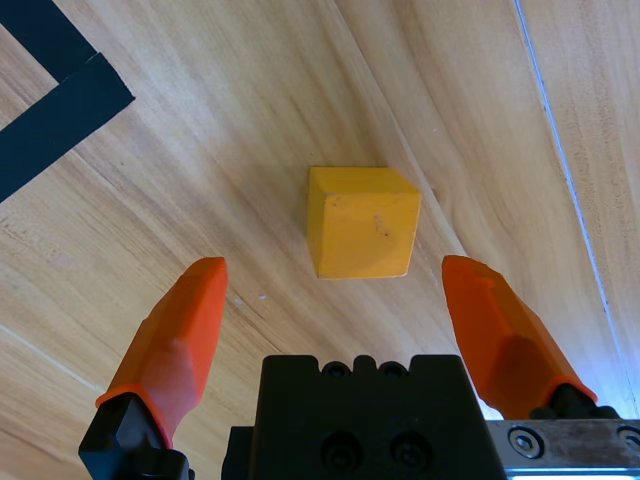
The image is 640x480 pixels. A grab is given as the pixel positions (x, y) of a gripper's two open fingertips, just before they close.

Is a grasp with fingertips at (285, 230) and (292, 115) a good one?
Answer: No

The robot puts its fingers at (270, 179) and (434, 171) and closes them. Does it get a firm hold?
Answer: Yes

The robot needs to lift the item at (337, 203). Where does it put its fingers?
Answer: [[268, 249], [438, 172]]

